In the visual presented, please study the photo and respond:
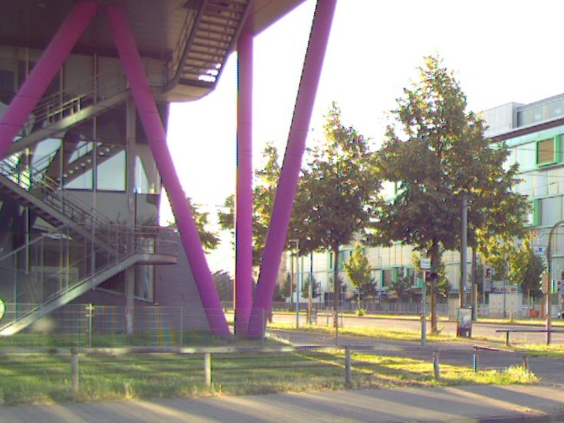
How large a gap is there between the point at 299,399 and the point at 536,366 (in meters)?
9.58

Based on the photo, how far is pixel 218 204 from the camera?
6054cm

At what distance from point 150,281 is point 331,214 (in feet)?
44.7

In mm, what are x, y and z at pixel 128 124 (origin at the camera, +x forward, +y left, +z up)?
(34212, 6016, 3228)

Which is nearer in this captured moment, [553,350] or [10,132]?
[553,350]

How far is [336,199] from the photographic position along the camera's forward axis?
51587mm

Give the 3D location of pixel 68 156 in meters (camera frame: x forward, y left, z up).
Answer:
(43.15, 10.51, 2.53)

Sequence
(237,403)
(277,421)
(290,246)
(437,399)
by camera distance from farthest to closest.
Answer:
(290,246)
(437,399)
(237,403)
(277,421)

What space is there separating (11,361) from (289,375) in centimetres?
718

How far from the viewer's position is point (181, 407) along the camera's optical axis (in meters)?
11.2

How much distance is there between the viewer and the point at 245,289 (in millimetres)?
33313

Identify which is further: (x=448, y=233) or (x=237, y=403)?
(x=448, y=233)

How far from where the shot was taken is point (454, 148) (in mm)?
38065

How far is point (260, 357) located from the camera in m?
21.1

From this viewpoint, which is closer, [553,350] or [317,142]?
[553,350]

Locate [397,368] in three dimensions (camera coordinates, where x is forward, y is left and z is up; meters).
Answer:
(17.41, -2.55, -3.31)

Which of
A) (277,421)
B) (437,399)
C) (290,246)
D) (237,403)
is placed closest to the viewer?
(277,421)

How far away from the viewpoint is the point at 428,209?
1460 inches

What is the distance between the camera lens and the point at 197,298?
37.7 metres

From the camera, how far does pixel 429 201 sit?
36883mm

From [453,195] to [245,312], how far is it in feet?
39.8

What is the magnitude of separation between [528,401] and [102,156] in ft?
113

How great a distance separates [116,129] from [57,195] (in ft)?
12.3
